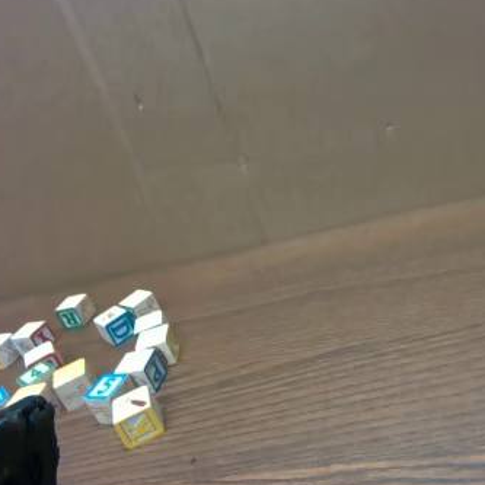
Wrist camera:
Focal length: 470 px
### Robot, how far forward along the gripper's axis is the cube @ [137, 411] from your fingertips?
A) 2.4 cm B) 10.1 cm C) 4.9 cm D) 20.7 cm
D)

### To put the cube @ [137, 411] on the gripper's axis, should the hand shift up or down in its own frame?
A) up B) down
B)

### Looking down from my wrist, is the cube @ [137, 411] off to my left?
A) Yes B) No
A)

